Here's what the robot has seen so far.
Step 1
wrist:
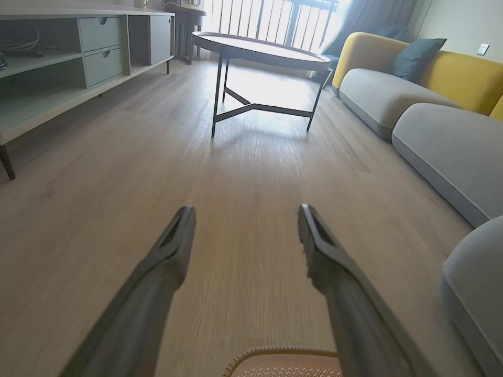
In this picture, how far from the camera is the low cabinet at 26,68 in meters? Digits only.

0.85

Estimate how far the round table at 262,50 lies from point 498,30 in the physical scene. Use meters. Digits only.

1.98

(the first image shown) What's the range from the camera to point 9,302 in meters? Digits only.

0.56

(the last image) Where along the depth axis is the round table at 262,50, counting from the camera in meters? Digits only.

1.28

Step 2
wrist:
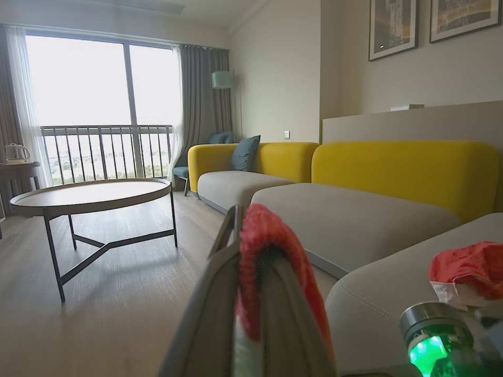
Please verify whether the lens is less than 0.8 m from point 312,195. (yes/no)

no

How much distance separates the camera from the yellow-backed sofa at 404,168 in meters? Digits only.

1.37

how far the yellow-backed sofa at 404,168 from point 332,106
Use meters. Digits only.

1.21

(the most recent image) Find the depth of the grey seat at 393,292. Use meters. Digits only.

0.56

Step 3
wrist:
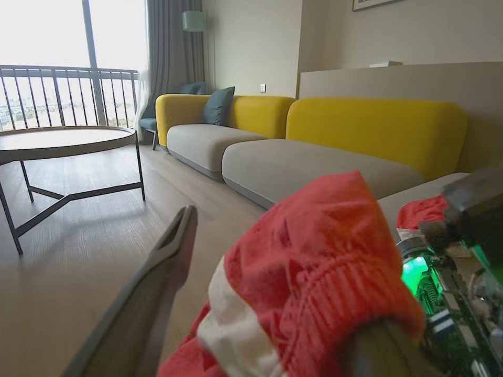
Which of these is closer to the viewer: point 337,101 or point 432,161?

point 432,161

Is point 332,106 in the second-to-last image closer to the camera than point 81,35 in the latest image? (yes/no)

yes

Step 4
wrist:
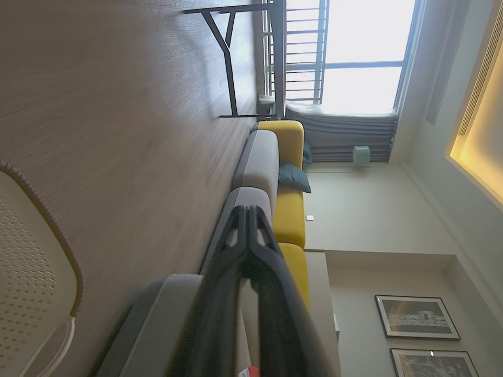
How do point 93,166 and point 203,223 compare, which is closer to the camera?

point 93,166

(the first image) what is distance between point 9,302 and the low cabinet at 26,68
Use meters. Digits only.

0.77

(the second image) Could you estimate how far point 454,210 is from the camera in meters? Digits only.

1.16

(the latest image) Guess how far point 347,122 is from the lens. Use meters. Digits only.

3.55

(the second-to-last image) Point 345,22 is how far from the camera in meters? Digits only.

2.01

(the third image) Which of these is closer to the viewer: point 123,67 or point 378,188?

point 378,188

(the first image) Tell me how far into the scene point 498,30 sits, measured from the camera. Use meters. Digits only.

1.80

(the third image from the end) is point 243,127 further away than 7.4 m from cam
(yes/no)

no

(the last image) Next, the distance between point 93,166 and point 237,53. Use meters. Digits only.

1.92

